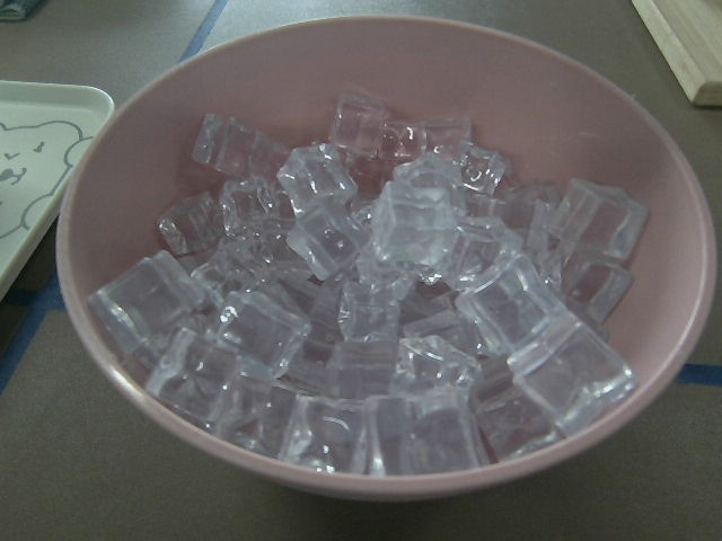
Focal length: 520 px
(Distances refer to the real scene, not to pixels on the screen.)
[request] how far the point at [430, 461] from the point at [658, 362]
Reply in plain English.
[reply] The segment joining the point at [430, 461] and the point at [658, 362] has a length of 6.9 cm.
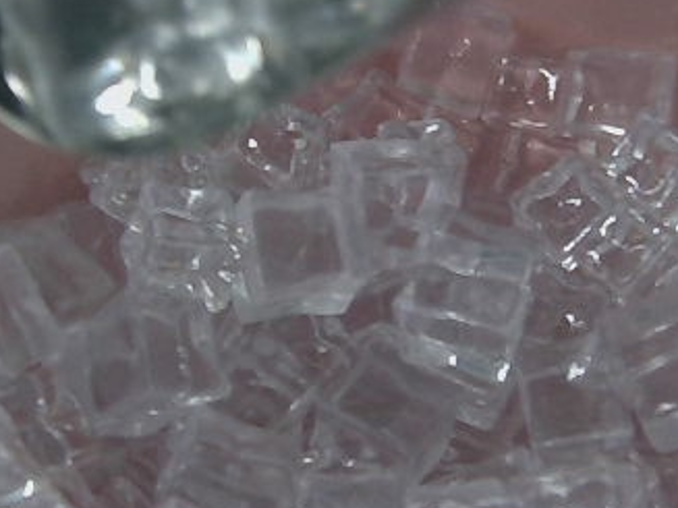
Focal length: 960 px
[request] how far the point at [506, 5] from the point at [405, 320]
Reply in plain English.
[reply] The segment joining the point at [506, 5] and the point at [405, 320] has a length of 8.9 cm.
